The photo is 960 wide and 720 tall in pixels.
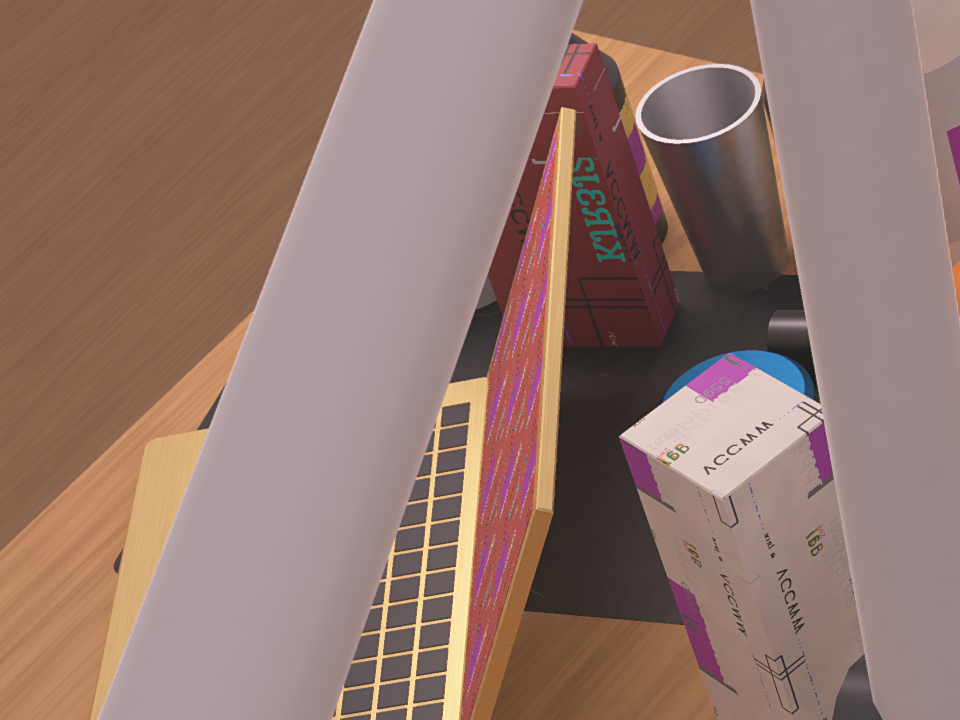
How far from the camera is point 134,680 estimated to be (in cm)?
86.9

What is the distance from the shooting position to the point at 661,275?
1824 millimetres

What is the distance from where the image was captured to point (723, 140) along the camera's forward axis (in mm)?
1765

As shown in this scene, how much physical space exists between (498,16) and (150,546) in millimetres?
884

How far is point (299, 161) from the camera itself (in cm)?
335.2

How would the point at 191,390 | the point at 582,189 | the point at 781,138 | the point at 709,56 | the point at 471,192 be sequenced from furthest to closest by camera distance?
the point at 709,56 → the point at 191,390 → the point at 582,189 → the point at 781,138 → the point at 471,192

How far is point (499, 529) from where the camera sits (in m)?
1.607

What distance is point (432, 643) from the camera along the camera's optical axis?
5.497ft

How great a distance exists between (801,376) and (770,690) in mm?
264

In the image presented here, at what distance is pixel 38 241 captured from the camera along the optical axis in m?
3.377

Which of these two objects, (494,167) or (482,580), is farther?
(482,580)

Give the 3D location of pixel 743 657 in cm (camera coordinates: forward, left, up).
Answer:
(150.0, -12.0, -13.5)

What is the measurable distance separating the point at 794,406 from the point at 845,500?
0.128 meters

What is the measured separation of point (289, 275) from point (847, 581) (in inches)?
24.02

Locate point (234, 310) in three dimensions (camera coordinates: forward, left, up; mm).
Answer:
(3189, 237, 48)

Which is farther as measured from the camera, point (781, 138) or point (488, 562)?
point (488, 562)

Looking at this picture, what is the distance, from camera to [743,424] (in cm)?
144.4
